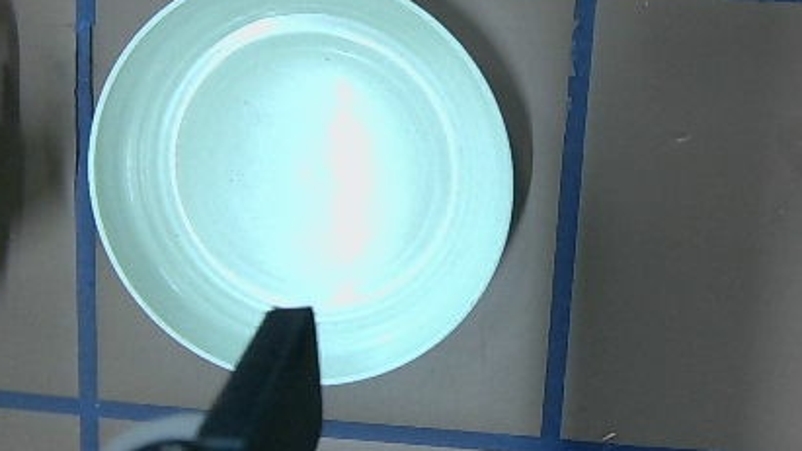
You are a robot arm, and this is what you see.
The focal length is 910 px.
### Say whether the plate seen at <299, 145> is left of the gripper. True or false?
True

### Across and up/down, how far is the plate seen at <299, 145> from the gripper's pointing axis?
Left 12.5cm, down 3.8cm

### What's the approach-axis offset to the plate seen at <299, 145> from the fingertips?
27.0cm

